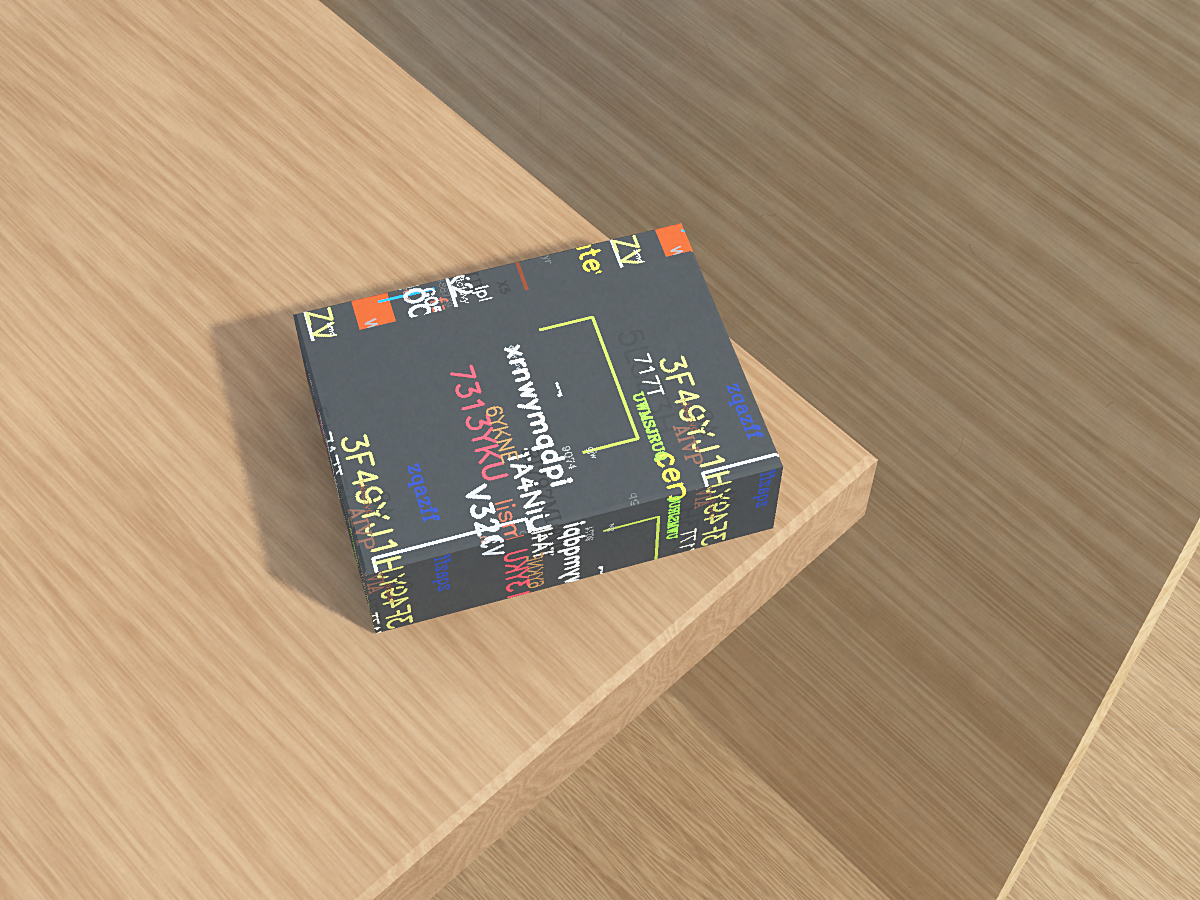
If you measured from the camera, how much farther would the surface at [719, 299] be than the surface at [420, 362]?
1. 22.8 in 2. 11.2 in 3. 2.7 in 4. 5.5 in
1

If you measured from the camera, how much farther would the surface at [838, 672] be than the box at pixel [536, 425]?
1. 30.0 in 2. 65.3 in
1

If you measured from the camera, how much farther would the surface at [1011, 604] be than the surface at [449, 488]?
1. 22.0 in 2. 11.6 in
1

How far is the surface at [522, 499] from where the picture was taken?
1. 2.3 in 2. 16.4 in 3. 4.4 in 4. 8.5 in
2

